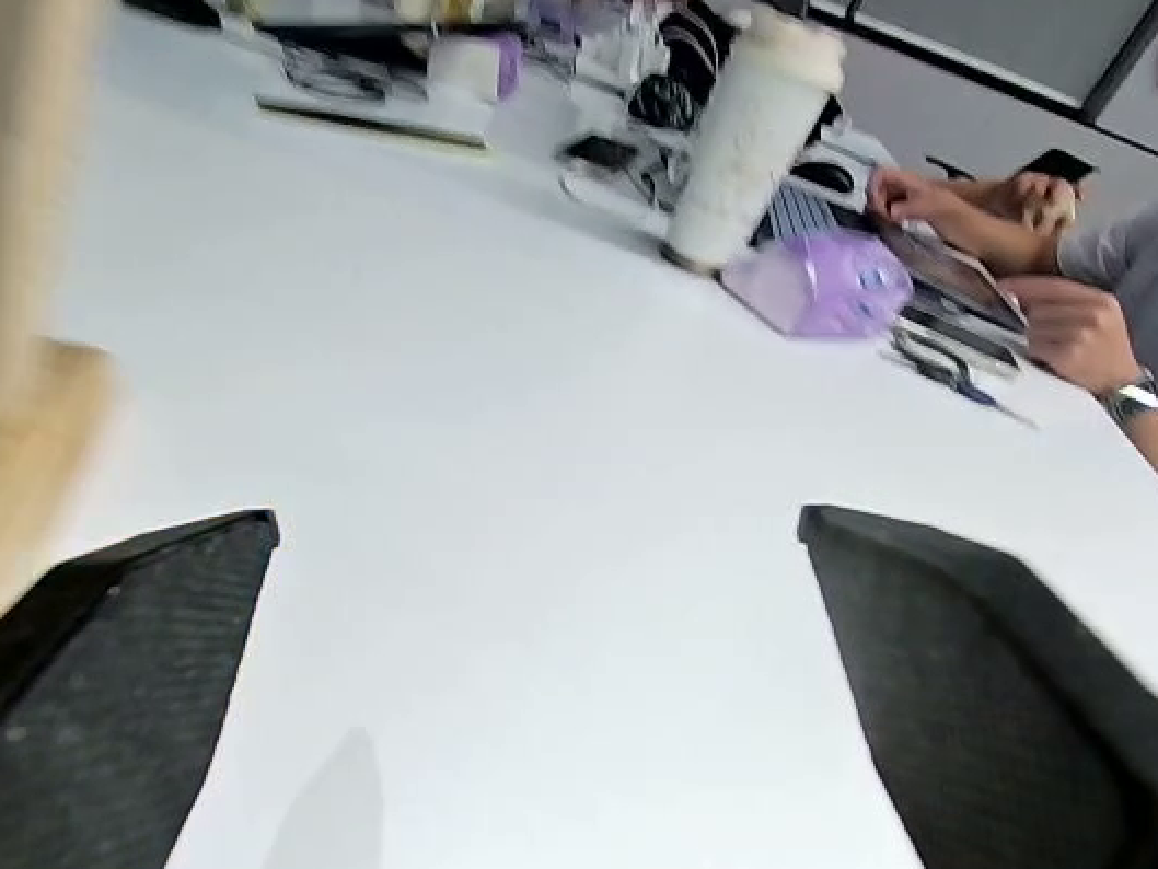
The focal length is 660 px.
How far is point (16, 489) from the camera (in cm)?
19.3
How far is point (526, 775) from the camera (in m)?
0.199
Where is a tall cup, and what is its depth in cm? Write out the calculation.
Pixel: (751, 130)
Edges: (698, 122), (791, 165)
Size in pixels = √((791 − 698)² + (165 − 122)²) = 102 px
Actual size ≈ 7.8 cm
Depth = focal length × actual size / size in pixels = 660 × 7.8 / 102 = 50.5 cm
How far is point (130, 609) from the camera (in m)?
0.066
